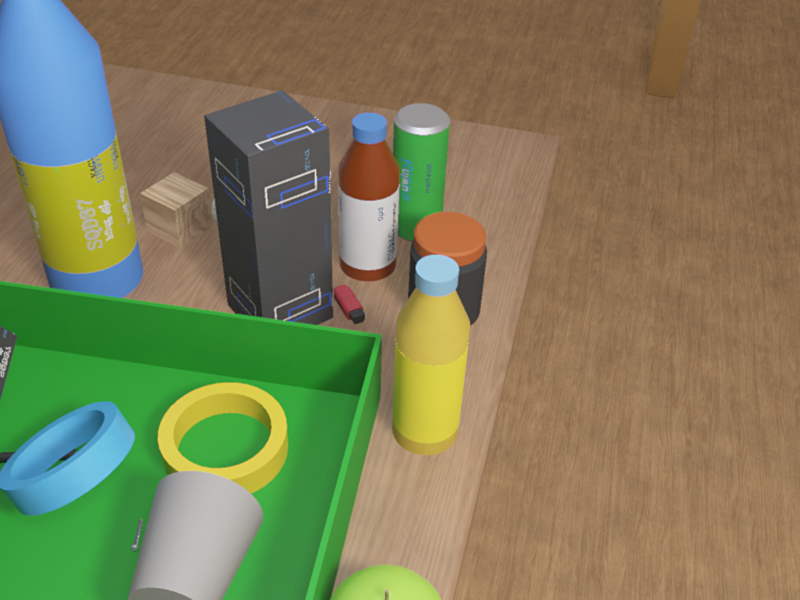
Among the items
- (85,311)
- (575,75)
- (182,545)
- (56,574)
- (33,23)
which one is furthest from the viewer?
(575,75)

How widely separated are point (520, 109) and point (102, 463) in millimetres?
1874

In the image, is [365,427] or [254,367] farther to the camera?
[254,367]

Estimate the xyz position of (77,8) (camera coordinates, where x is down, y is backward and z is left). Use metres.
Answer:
(-0.840, -2.694, 0.930)

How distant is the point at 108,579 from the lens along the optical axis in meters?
0.656

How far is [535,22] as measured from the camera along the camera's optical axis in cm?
272.0

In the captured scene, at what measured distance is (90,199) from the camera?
794 millimetres

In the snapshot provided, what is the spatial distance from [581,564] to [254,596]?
845 millimetres

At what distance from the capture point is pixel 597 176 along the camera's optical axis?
2142mm

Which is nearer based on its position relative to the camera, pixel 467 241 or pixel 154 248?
pixel 467 241

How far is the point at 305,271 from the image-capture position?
2.642 ft

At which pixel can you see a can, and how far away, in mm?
[420, 163], 884 mm

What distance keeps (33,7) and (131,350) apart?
0.285 metres

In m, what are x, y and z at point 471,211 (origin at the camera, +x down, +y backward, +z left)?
(-0.094, -0.994, -0.076)

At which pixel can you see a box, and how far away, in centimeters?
[273, 208], 74.1 centimeters

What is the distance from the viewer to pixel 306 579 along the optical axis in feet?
2.167

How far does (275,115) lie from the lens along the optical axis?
738 mm

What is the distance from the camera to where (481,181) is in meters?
1.036

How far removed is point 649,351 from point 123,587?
49.62 inches
